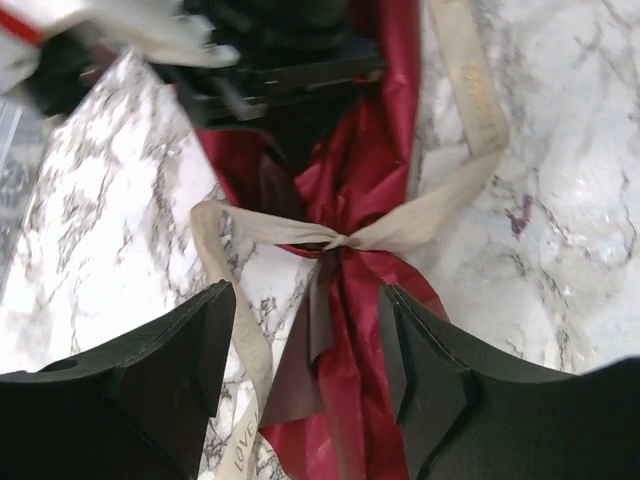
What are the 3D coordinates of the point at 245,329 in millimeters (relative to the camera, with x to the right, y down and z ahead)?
(-55, 60, 275)

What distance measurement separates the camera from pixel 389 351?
0.426 feet

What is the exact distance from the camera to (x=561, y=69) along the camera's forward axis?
24.7cm

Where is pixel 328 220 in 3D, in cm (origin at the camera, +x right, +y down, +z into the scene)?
(0.3, -1.4, 23.4)

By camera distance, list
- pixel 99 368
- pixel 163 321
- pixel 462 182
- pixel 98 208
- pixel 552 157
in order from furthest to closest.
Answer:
pixel 98 208, pixel 552 157, pixel 462 182, pixel 163 321, pixel 99 368

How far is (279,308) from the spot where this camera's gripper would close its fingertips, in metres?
0.127

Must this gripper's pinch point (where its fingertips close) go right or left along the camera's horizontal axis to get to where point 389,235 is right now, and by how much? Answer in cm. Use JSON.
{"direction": "right", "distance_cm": 4.4}

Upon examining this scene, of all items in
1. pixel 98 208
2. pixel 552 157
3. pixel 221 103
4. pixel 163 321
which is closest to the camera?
pixel 163 321

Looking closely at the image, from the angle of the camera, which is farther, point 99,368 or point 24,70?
point 24,70

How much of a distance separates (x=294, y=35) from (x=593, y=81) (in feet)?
0.657

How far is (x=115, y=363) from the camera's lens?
74 millimetres

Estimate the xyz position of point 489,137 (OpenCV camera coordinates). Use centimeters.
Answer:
(10.8, -6.9, 25.2)

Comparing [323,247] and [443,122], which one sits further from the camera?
[443,122]

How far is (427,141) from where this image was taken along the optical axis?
0.859 feet

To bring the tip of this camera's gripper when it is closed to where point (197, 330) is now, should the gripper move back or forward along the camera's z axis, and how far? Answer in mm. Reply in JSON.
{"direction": "back", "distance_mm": 45}

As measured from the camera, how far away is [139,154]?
31.7 cm

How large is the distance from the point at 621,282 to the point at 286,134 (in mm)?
210

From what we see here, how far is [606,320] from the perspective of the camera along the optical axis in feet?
0.733

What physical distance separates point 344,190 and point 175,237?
0.476ft

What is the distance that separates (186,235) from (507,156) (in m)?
0.232

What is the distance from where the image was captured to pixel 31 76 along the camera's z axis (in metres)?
0.115

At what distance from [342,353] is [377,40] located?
6.63 inches

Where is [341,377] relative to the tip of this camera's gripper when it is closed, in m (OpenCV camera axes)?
(0.016, 0.051, 0.057)

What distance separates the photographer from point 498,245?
0.797 ft

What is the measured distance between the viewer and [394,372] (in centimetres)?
12.0

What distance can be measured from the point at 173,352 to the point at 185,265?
0.216m

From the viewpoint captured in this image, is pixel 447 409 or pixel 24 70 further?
pixel 24 70
